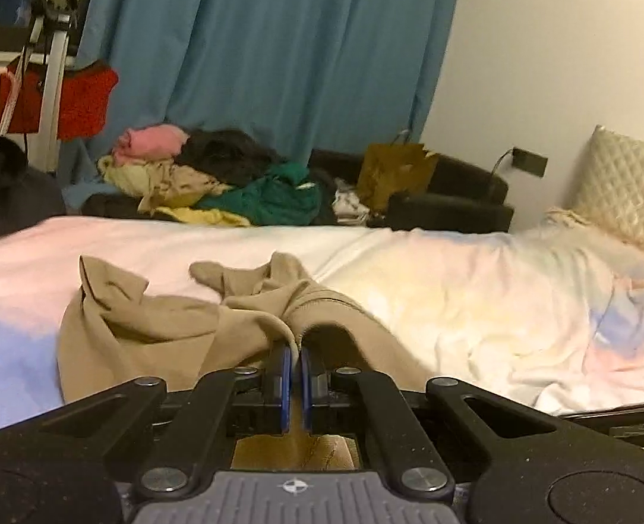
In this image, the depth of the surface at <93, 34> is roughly 1.19 m.
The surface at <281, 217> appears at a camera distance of 1.33 m.
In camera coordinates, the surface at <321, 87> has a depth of 1.81 m.
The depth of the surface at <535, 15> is 1.77 m.
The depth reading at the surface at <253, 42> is 1.53 m.
